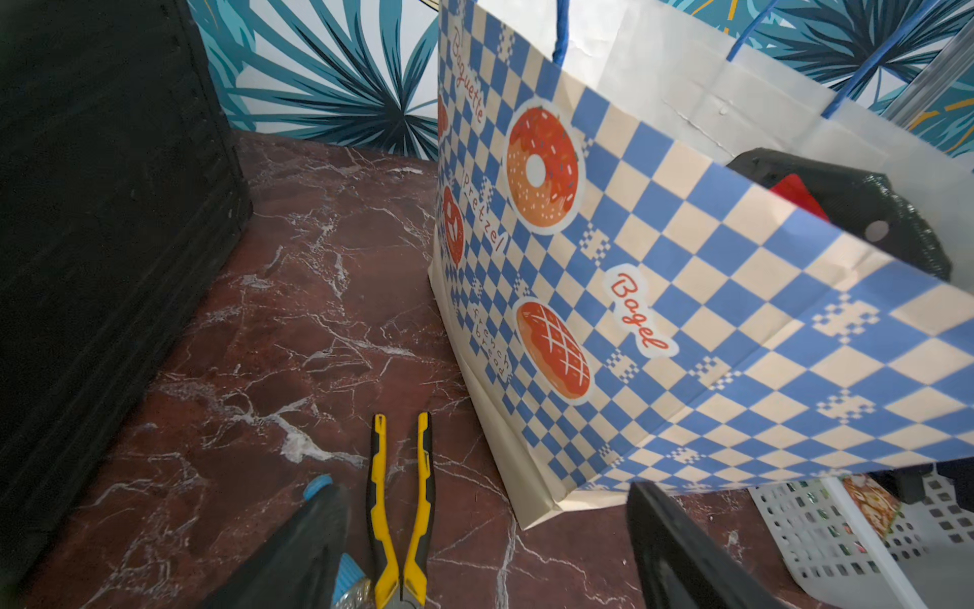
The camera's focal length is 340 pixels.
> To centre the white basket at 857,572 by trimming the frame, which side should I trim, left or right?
Left
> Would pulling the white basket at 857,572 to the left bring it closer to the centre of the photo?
Yes
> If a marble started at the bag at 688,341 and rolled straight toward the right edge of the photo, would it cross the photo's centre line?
No
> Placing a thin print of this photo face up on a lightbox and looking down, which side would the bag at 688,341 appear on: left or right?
Right
